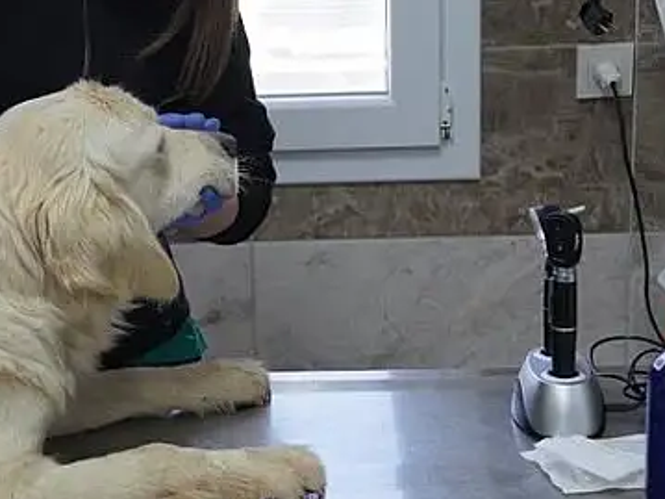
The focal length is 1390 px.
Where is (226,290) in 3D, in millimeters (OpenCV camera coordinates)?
(-216, 83, 2819)

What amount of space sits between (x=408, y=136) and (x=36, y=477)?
1.51 meters

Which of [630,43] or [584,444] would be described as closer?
[584,444]

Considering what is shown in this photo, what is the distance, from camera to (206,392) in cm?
181

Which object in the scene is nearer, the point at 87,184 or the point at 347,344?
the point at 87,184

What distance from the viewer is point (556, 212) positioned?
1.74 metres

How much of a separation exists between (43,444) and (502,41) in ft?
4.88

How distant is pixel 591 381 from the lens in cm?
175

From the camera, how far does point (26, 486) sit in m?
1.40

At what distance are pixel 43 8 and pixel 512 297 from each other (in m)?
1.35

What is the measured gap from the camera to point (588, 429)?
67.7 inches

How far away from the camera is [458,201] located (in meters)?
2.83

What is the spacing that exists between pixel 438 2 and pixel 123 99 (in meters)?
1.28

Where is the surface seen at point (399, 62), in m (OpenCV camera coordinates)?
(0.13, -0.37, 2.76)

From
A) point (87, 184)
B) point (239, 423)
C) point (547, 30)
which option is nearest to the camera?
point (87, 184)

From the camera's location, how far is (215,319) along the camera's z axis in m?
2.83

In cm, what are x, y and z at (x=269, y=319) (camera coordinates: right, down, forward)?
(-13, 14, 284)

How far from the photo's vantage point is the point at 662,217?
9.36 feet

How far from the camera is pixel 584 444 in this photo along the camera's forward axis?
166 centimetres

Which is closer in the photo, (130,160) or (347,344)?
(130,160)

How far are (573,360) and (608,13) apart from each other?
3.81 feet

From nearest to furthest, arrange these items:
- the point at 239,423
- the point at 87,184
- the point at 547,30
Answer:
the point at 87,184 < the point at 239,423 < the point at 547,30

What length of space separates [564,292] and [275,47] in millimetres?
1282
